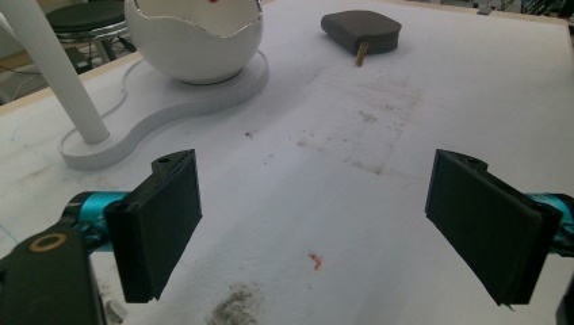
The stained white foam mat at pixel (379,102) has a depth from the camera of 31.0 cm.
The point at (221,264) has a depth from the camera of 17.4 cm.
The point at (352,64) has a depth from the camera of 38.3 cm.
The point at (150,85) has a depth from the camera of 32.3 cm.
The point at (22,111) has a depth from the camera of 31.5 cm.
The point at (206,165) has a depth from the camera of 24.1 cm.
